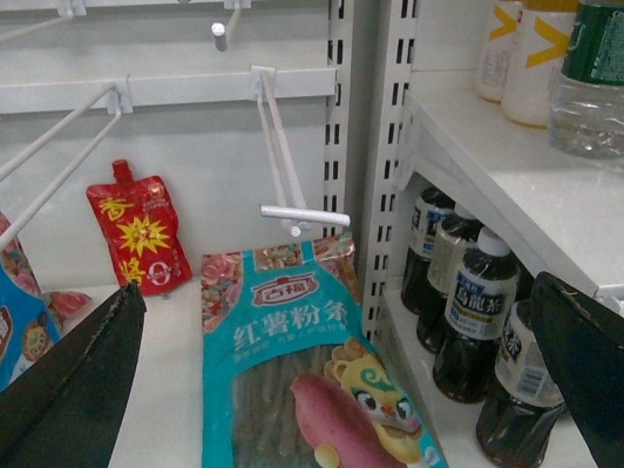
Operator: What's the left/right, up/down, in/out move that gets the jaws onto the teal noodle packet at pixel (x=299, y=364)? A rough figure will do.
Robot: My fingers reach the teal noodle packet at pixel (x=299, y=364) once I move 0 inches left, 11 inches down and 9 inches forward.
